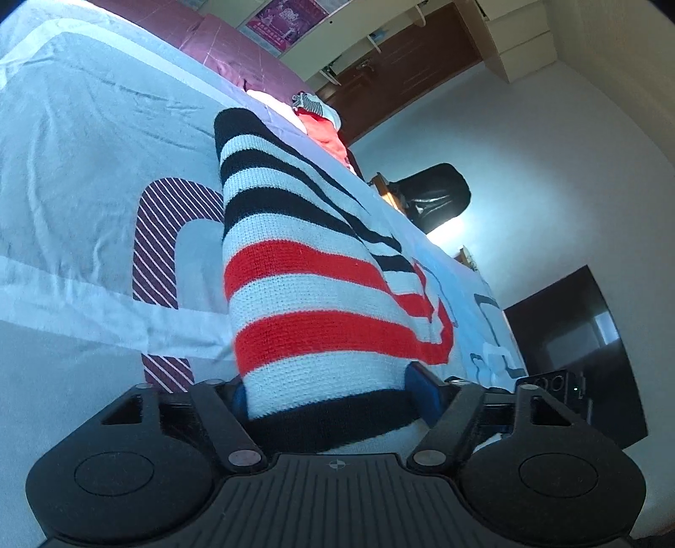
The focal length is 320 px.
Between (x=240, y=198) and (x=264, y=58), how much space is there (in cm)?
166.0

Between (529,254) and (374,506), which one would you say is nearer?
(374,506)

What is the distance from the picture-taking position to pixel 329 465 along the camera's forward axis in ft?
0.204

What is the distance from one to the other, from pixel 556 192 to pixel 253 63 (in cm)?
244.5

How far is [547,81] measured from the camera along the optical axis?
7.022ft

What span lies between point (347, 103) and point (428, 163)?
1058mm

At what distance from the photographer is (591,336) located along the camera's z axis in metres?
1.504

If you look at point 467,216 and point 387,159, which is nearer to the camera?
point 467,216

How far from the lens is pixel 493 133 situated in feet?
8.112

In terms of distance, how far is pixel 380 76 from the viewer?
8.562 feet

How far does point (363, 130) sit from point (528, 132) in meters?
1.818

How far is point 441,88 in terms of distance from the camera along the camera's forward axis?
2.827m

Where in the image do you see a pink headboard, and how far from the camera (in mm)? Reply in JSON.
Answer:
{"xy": [220, 47], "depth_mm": 883}

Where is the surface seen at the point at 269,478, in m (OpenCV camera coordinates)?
(-0.015, 0.038, 0.058)

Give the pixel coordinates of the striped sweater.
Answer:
(304, 270)

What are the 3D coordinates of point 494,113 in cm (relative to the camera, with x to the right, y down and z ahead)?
(155.0, -183.7, 247.9)

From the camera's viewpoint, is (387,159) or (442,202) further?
(387,159)

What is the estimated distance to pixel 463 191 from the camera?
2.501 m

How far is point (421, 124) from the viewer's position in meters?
2.934
